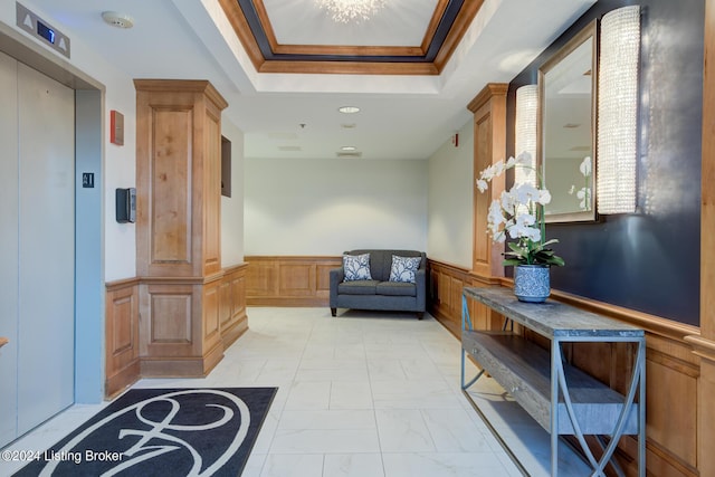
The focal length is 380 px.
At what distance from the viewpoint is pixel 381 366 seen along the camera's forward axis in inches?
134

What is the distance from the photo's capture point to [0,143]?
2090 millimetres

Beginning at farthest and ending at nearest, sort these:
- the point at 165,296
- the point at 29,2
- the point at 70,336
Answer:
the point at 165,296
the point at 70,336
the point at 29,2

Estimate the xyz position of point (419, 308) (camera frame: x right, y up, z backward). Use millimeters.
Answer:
(853, -968, -5266)

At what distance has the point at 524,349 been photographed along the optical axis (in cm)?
237

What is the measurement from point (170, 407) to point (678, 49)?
3.36m

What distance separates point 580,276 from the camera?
6.93 ft

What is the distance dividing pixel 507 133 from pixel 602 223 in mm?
1471

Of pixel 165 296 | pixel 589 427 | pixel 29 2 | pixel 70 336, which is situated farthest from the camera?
pixel 165 296

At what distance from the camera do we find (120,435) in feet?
7.37

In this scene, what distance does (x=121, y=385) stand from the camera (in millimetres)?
2879

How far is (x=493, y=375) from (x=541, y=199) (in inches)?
41.2

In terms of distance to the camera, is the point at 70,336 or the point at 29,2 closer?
the point at 29,2

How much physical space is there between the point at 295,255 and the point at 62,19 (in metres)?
4.47

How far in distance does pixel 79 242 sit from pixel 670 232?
336 cm

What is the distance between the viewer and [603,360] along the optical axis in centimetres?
188

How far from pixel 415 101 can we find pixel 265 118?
1.64 metres

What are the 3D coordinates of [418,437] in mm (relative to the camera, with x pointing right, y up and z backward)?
(355, -1158, -2230)

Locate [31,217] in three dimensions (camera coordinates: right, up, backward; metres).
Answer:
(-1.97, 0.13, -2.31)

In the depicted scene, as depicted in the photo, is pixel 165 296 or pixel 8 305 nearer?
pixel 8 305

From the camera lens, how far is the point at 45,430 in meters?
2.30

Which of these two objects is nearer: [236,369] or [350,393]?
[350,393]

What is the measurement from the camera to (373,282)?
5.60 metres
